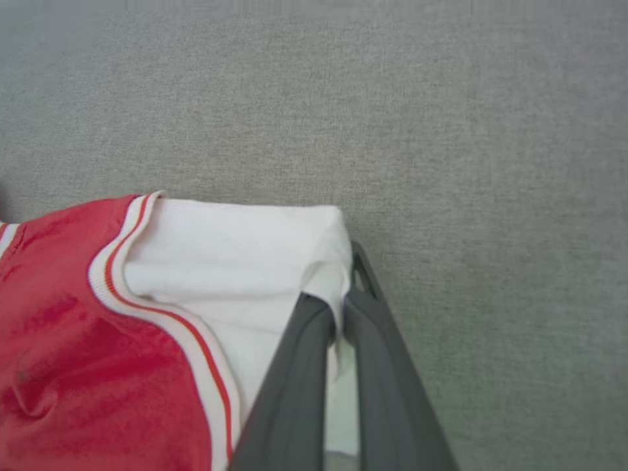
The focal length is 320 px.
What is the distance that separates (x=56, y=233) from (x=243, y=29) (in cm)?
16.8

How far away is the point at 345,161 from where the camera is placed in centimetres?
16.2

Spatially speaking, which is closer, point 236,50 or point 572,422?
point 572,422

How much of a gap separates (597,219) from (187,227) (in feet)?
0.61

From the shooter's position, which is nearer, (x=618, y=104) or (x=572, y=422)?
(x=572, y=422)

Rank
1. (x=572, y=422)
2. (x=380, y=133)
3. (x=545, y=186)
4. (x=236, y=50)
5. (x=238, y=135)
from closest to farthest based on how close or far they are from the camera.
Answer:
(x=572, y=422)
(x=545, y=186)
(x=380, y=133)
(x=238, y=135)
(x=236, y=50)

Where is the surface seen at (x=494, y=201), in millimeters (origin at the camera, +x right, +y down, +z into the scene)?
(82, -16, 140)

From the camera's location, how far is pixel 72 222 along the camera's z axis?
7.05 inches

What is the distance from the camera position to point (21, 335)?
163 mm

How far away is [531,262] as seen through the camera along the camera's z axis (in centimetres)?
13.0

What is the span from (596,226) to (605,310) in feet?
0.12

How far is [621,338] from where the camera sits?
0.378 feet

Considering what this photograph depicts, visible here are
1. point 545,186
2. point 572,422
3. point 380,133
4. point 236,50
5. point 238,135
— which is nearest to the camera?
point 572,422

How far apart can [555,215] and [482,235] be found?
0.107 ft

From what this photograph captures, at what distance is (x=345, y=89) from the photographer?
17.5 cm

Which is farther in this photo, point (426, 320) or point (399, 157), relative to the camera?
point (399, 157)

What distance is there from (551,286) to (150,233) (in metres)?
0.18

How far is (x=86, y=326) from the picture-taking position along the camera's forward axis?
0.502 ft

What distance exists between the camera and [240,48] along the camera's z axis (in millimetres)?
205

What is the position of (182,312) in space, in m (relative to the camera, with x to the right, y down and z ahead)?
(-0.061, 0.036, 0.153)

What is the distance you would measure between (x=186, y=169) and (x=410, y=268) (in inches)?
5.37

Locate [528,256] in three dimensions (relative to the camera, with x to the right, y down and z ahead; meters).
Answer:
(0.093, 0.009, 0.131)

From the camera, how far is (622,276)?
120 mm
